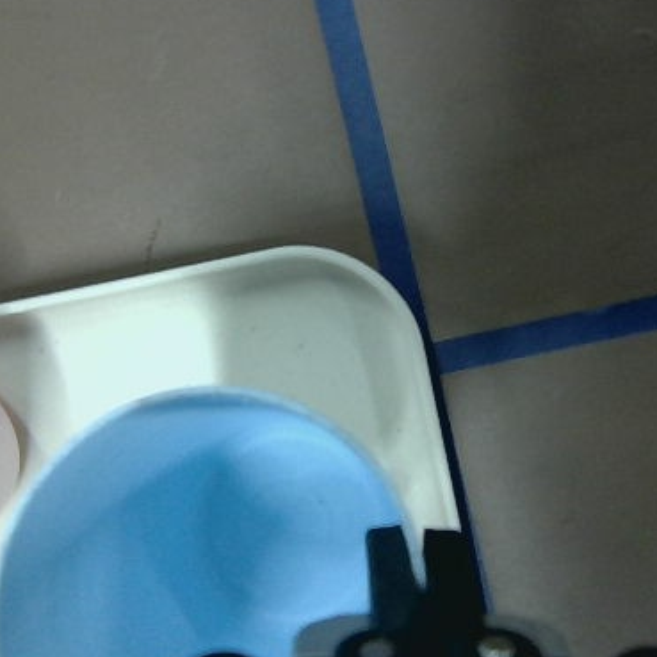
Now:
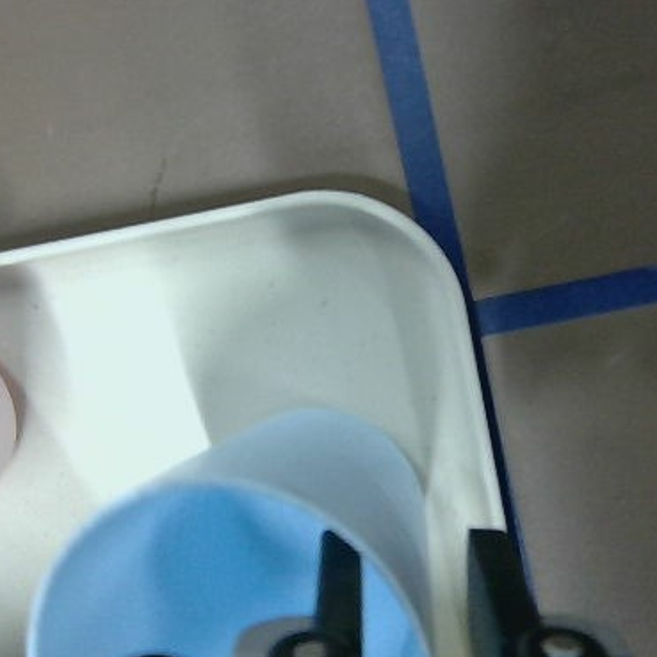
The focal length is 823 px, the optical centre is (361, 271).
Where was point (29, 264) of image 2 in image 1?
[34, 312]
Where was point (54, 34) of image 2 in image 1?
[64, 111]
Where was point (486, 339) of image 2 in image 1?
[444, 376]
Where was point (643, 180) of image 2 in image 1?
[577, 236]
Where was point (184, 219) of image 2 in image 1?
[176, 272]
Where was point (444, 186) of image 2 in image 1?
[404, 241]
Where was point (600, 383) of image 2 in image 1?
[546, 416]
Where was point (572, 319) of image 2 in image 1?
[519, 358]
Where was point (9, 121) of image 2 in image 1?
[22, 187]
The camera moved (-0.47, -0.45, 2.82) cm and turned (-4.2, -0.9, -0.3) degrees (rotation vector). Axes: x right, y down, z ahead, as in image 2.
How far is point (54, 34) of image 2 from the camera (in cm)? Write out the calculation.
Same point in image 1: (64, 111)
Lens distortion: small
With the camera's turn undone = (64, 111) rotated by (4.2, 0.9, 0.3) degrees = (75, 47)
Shift in x = 75 - 54 = 21 px
Pixels from centre = 75 - 361 = -286 px
Depth = (focal length * move right - pixels from centre * move ahead) / shift = (823 * (-0.47) - (-286) * 2.82) / 21 = (-386.81 - (-806.52)) / 21 = 419.71 / 21 = 20.0 cm
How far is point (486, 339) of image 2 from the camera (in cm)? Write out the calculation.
Same point in image 1: (444, 376)
Lens distortion: small
With the camera's turn undone = (444, 376) rotated by (4.2, 0.9, 0.3) degrees = (456, 316)
Shift in x = 456 - 486 = -30 px
Pixels from centre = 456 - 361 = 95 px
Depth = (focal length * move right - pixels from centre * move ahead) / shift = (823 * (-0.47) - 95 * 2.82) / (-30) = (-386.81 - 267.9) / (-30) = -654.71 / (-30) = 21.8 cm
